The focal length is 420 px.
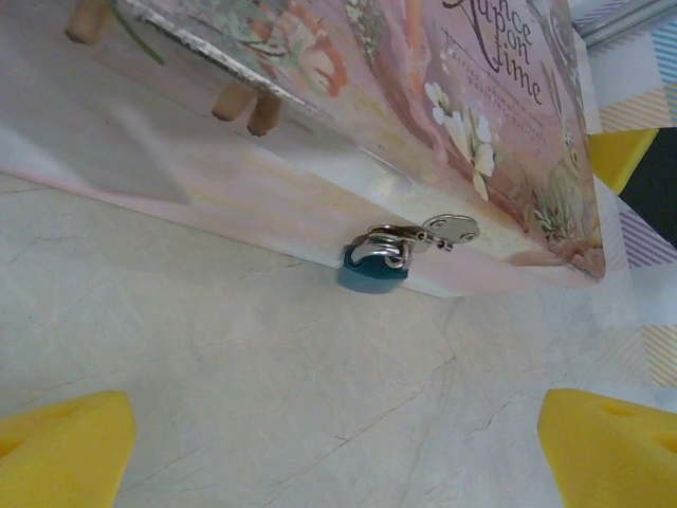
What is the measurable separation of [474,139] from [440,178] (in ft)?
0.089

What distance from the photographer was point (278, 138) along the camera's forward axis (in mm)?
89

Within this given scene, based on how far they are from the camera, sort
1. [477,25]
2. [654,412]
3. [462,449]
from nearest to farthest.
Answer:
[654,412] → [477,25] → [462,449]

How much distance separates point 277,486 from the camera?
6.09 inches

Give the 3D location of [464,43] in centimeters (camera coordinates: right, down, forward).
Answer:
(4.2, -6.8, 13.2)

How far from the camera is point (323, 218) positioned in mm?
135

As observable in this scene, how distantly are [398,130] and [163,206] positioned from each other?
0.258 feet

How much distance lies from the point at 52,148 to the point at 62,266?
0.119 feet

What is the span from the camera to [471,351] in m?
0.262

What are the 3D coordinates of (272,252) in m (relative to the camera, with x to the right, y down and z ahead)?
(-0.025, -0.001, 0.172)

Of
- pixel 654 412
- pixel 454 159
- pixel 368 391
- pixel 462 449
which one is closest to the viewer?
pixel 654 412

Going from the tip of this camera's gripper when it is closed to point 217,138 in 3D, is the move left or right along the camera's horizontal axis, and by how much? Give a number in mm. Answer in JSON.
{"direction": "left", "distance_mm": 27}

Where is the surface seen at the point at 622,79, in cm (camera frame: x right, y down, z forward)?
(46.2, -28.0, 65.5)

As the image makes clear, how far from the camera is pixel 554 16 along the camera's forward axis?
8.28 inches

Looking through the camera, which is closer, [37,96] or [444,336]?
[37,96]

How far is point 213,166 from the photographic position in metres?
0.106

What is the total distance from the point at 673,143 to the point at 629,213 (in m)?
0.533

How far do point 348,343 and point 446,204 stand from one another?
0.097 m

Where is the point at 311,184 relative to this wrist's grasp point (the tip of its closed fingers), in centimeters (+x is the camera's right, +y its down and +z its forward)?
(-0.6, -5.4, 1.9)

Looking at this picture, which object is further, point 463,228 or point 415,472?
point 415,472

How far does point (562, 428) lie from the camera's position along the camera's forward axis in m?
0.085

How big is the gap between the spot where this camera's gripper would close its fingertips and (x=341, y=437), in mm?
97

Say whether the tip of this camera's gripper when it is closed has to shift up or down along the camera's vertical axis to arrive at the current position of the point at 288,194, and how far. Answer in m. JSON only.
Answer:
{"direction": "up", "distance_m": 0.052}

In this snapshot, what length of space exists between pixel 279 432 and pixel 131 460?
0.178 ft

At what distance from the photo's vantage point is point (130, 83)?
3.09 inches

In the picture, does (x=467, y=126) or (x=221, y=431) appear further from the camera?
(x=221, y=431)

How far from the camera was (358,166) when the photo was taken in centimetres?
9.8
